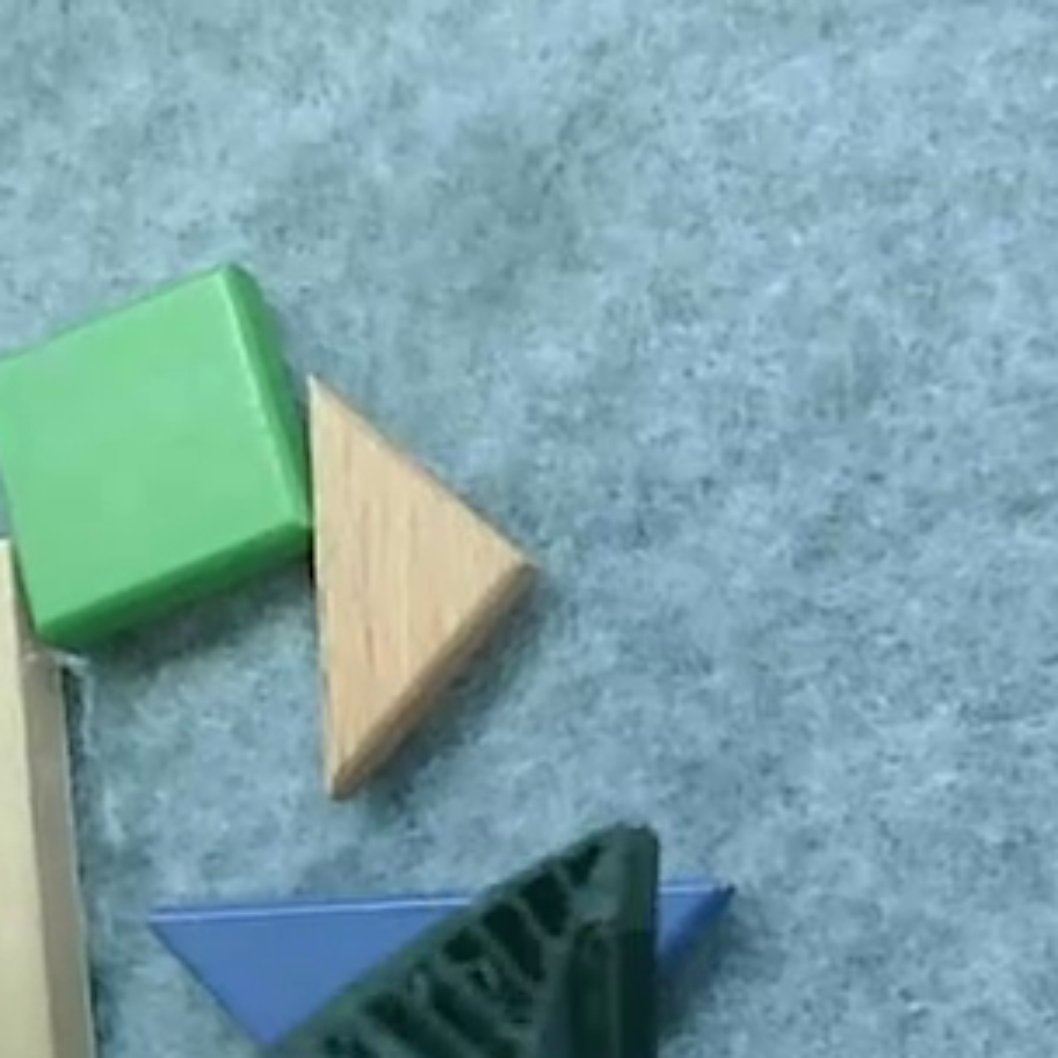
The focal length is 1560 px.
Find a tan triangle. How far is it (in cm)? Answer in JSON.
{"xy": [401, 579], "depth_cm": 17.6}
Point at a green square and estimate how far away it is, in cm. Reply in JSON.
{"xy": [140, 447], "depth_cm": 18.4}
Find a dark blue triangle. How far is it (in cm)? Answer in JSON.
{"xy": [297, 955], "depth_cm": 17.2}
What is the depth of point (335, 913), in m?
0.172
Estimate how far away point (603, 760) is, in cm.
17.8
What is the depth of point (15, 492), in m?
0.186
